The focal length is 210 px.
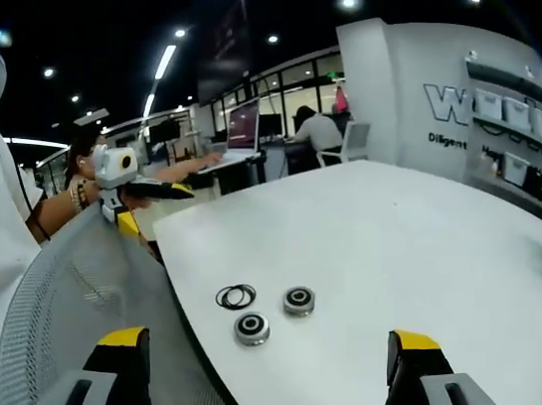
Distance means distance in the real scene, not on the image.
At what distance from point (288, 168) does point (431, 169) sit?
1409 millimetres

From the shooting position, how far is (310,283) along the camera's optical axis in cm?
29.2

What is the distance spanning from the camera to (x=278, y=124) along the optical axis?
9.012 feet

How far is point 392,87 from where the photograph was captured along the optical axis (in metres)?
1.565

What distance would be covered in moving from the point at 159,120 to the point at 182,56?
2285mm

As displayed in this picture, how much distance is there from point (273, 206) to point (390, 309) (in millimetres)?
403

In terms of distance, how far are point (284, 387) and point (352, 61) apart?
8.347 feet

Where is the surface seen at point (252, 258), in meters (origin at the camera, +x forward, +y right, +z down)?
(0.364, -0.034, 0.100)

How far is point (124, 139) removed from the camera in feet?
13.111

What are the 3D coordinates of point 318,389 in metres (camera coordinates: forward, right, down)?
(0.142, 0.049, 0.182)

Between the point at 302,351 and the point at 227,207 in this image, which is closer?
the point at 302,351

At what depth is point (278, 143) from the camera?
7.413 feet

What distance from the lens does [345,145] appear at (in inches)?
70.06

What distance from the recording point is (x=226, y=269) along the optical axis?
341 millimetres

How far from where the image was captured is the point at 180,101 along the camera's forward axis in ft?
13.925

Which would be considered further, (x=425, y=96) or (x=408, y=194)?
(x=425, y=96)

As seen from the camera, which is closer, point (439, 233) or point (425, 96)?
point (439, 233)
